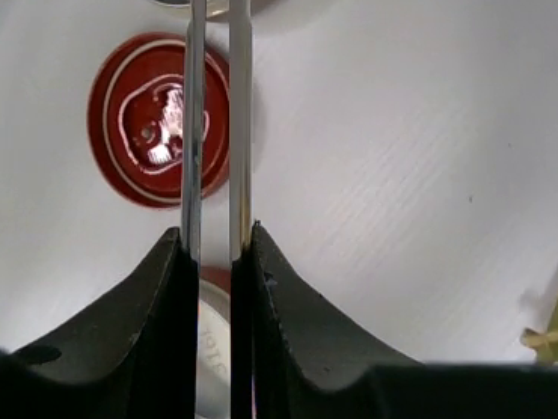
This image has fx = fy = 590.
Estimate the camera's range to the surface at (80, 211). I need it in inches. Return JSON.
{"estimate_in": 17.2}

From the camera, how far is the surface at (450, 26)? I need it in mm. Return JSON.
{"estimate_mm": 313}

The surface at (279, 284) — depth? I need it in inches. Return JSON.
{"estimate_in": 4.1}

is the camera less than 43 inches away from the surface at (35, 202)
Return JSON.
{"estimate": true}

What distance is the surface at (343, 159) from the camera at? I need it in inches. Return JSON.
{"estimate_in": 13.7}

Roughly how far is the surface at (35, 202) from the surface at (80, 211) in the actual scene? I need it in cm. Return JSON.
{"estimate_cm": 4.8}

